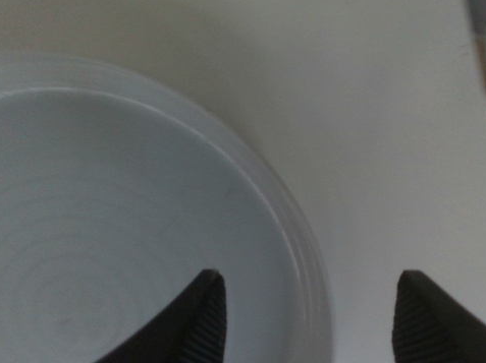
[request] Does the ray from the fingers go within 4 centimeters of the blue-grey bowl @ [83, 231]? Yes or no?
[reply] no
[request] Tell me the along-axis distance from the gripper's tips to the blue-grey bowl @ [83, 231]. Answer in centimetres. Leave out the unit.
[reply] 5.0
